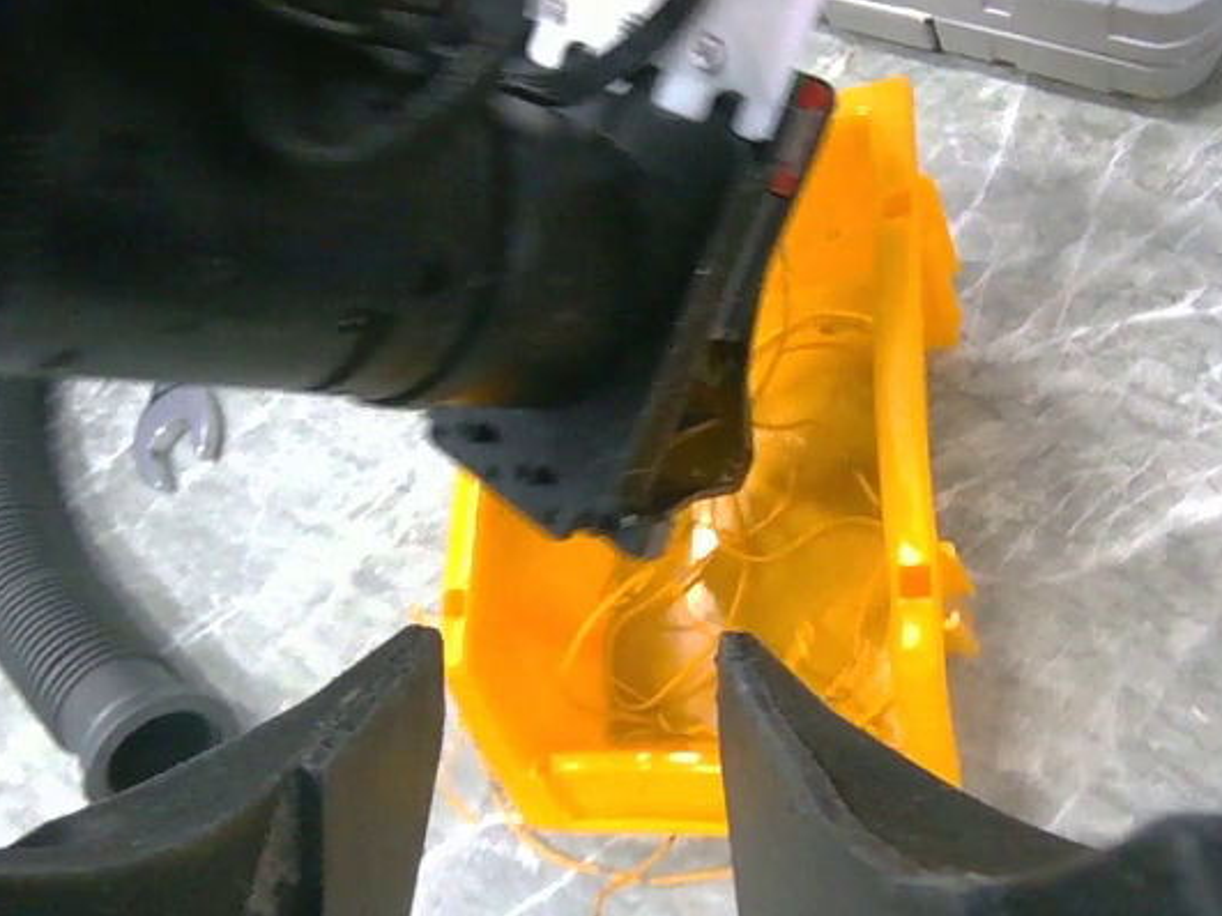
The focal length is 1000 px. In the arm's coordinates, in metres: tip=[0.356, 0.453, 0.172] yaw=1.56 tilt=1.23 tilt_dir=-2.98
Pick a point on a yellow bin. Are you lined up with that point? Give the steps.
Yellow bin: pixel (808, 562)
Where the gripper would land, going straight down: (837, 747)
Error right in the picture ≈ -0.004 m
Error up in the picture ≈ 0.053 m
Picture right, in the arm's axes = (cos(yaw), sin(yaw)) = (cos(1.56), sin(1.56)) = (0.011, 1.000)
Picture up, in the arm's axes = (-sin(yaw), cos(yaw)) = (-1.000, 0.011)
Move = error right × picture right + error up × picture up = -0.004 × (0.011, 1.000) + 0.053 × (-1.000, 0.011) = (-0.053, -0.003) m
Target = tip + move = (0.356, 0.453) + (-0.053, -0.003) = (0.303, 0.450) m
Distance to move = √((-0.053)² + (-0.003)²) = 0.053 m
Lined up (within 0.02 m)? 0.053 ≥ 0.02, so no
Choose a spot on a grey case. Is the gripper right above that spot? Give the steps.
Grey case: pixel (1128, 35)
Where the gripper would land, going straight down: (837, 747)
Error right in the picture ≈ 0.100 m
Error up in the picture ≈ 0.175 m
Picture right, in the arm's axes = (cos(yaw), sin(yaw)) = (cos(1.56), sin(1.56)) = (0.011, 1.000)
Picture up, in the arm's axes = (-sin(yaw), cos(yaw)) = (-1.000, 0.011)
Move = error right × picture right + error up × picture up = 0.100 × (0.011, 1.000) + 0.175 × (-1.000, 0.011) = (-0.174, 0.102) m
Target = tip + move = (0.356, 0.453) + (-0.174, 0.102) = (0.182, 0.555) m
Distance to move = √((-0.174)² + 0.102²) = 0.202 m
Lined up (within 0.02 m)? 0.202 ≥ 0.02, so no
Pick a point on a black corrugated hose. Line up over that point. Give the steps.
Black corrugated hose: pixel (125, 712)
Where the gripper would land, going straight down: (837, 747)
Error right in the picture ≈ -0.228 m
Error up in the picture ≈ 0.017 m
Picture right, in the arm's axes = (cos(yaw), sin(yaw)) = (cos(1.56), sin(1.56)) = (0.011, 1.000)
Picture up, in the arm's axes = (-sin(yaw), cos(yaw)) = (-1.000, 0.011)
Move = error right × picture right + error up × picture up = -0.228 × (0.011, 1.000) + 0.017 × (-1.000, 0.011) = (-0.020, -0.228) m
Target = tip + move = (0.356, 0.453) + (-0.020, -0.228) = (0.336, 0.225) m
Distance to move = √((-0.020)² + (-0.228)²) = 0.229 m
Lined up to begin with (within 0.02 m)? 0.229 ≥ 0.02, so no
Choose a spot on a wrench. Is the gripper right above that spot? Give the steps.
Wrench: pixel (185, 413)
Where the gripper would land, going straight down: (837, 747)
Error right in the picture ≈ -0.266 m
Error up in the picture ≈ 0.149 m
Picture right, in the arm's axes = (cos(yaw), sin(yaw)) = (cos(1.56), sin(1.56)) = (0.011, 1.000)
Picture up, in the arm's axes = (-sin(yaw), cos(yaw)) = (-1.000, 0.011)
Move = error right × picture right + error up × picture up = -0.266 × (0.011, 1.000) + 0.149 × (-1.000, 0.011) = (-0.152, -0.264) m
Target = tip + move = (0.356, 0.453) + (-0.152, -0.264) = (0.204, 0.189) m
Distance to move = √((-0.152)² + (-0.264)²) = 0.305 m
Lined up (within 0.02 m)? 0.305 ≥ 0.02, so no
